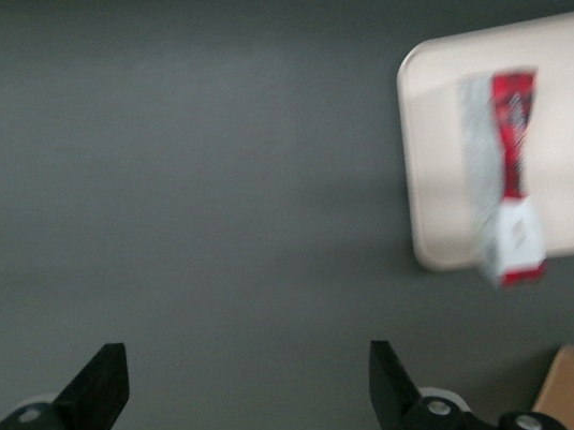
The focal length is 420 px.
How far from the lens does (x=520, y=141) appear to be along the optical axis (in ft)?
1.28

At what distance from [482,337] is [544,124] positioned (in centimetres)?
27.7

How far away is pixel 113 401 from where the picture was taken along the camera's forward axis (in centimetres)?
13.5

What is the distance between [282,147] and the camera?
507 mm

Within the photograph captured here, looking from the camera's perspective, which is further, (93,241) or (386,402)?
(93,241)

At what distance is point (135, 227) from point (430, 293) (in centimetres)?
39.4

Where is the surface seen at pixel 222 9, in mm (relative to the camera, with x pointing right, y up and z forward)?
(-74, 237, 473)

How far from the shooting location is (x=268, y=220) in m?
0.53

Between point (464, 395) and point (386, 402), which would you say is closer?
point (386, 402)

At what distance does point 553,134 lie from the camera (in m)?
0.48

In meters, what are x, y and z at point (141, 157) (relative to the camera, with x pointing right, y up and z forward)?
(-0.184, 0.073, 0.519)

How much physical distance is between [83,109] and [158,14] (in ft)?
0.49

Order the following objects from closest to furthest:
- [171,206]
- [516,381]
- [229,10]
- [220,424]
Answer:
[229,10] < [171,206] < [516,381] < [220,424]

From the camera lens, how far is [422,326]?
1.817 feet

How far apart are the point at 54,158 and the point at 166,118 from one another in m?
0.16

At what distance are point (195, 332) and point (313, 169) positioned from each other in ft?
0.91

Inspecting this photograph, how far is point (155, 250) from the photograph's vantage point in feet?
1.80

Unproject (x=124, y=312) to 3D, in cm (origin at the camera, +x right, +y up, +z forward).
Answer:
(-22.6, -13.6, 57.2)

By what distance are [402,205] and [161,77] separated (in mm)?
332

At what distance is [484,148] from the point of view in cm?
48.8

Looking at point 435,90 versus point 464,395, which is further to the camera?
point 464,395

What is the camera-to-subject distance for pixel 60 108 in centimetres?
50.9

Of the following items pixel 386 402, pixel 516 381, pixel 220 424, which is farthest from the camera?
pixel 220 424
